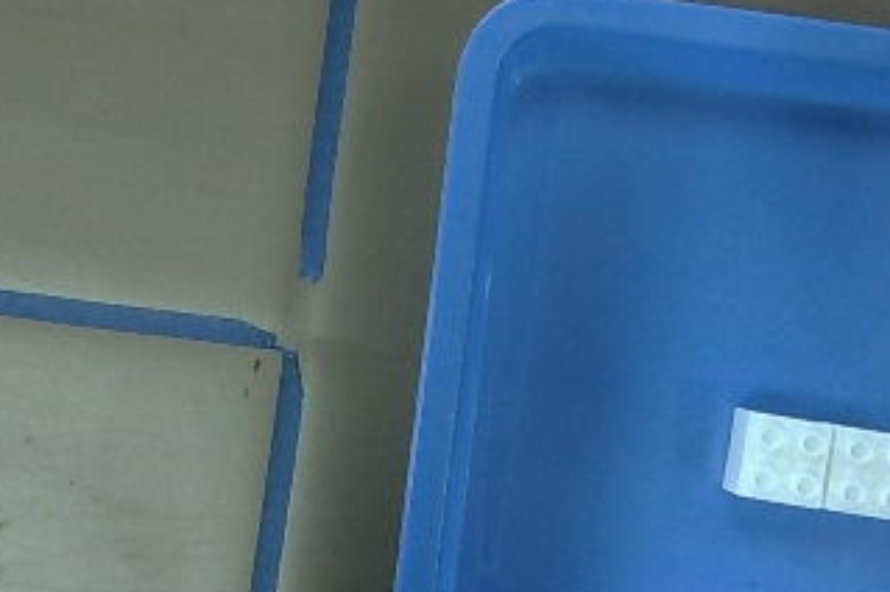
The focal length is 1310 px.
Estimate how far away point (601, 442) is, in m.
0.493
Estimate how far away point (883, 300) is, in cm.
49.8
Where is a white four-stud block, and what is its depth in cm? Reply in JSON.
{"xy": [793, 462], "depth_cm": 46.7}
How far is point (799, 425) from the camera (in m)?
0.470
